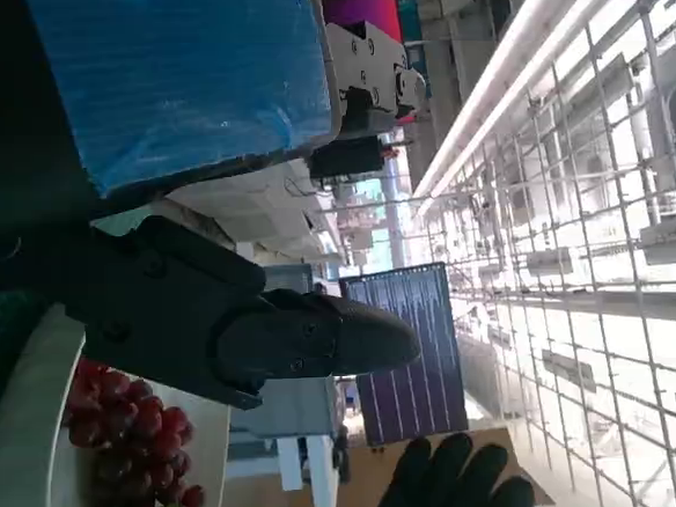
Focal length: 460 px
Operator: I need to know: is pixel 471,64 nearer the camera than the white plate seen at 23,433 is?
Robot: No
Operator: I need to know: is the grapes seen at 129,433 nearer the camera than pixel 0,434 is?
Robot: No
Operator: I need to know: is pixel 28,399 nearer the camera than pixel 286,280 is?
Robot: Yes
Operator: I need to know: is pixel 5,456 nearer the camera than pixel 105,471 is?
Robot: Yes
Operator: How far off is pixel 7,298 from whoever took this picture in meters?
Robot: 0.254
